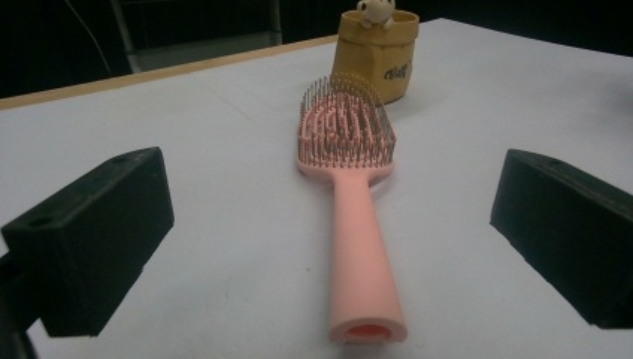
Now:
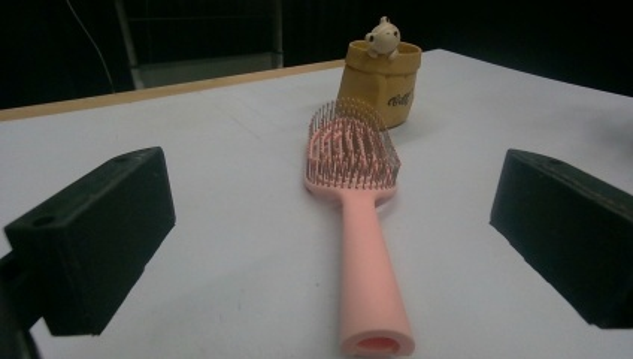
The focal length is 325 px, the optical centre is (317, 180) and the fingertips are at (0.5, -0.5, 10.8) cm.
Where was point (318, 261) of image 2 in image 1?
[310, 244]
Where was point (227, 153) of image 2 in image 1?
[218, 136]
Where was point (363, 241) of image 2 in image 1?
[354, 223]
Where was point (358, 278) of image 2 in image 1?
[348, 263]
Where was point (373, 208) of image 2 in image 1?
[367, 188]
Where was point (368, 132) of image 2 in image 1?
[362, 108]
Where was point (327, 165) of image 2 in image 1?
[320, 144]
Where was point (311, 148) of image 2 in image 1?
[303, 128]
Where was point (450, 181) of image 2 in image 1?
[449, 158]
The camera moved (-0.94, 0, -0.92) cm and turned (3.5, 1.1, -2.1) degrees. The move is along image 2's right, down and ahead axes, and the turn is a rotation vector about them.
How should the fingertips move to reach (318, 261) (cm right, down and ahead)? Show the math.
Same point in image 1: (310, 244)
Lens distortion: small
Corrected for the turn = (310, 244) rotated by (-3.5, -1.1, 2.1) degrees = (301, 265)
Disparity in x = 301 - 318 = -17 px
Pixels from centre = 301 - 317 = -16 px
Depth = (focal length · move right - pixels from centre · move ahead) / disparity = (325 · (-0.94) - (-16) · (-0.92)) / (-17) = (-305.5 - 14.72) / (-17) = -320.22 / (-17) = 18.8 cm
Right of the camera = (x - centre x) · depth / focal length = (318 - 317) · 18.8 / 325 = 0.1 cm
Down from the camera = (y - centre y) · depth / focal length = (261 - 180) · 18.8 / 325 = 4.7 cm
From the fingertips = (right, down, depth) - fingertips = (0.1, 4.7, 18.8) - (0.5, -0.5, 10.8) = (-0.4, 5.2, 8.0) cm
Between the fingers? no
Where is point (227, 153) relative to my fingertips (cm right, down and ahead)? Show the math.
Same point in image 1: (218, 136)
Lens distortion: small
Corrected for the turn = (218, 136) rotated by (-3.5, -1.1, 2.1) degrees = (213, 152)
Disparity in x = 213 - 227 = -14 px
Pixels from centre = 213 - 317 = -104 px
Depth = (focal length · move right - pixels from centre · move ahead) / disparity = (325 · (-0.94) - (-104) · (-0.92)) / (-14) = (-305.5 - 95.68) / (-14) = -401.18 / (-14) = 28.7 cm
Right of the camera = (x - centre x) · depth / focal length = (227 - 317) · 28.7 / 325 = -7.9 cm
Down from the camera = (y - centre y) · depth / focal length = (153 - 180) · 28.7 / 325 = -2.4 cm
From the fingertips = (right, down, depth) - fingertips = (-7.9, -2.4, 28.7) - (0.5, -0.5, 10.8) = (-8.4, -1.9, 17.9) cm
Between the fingers? no
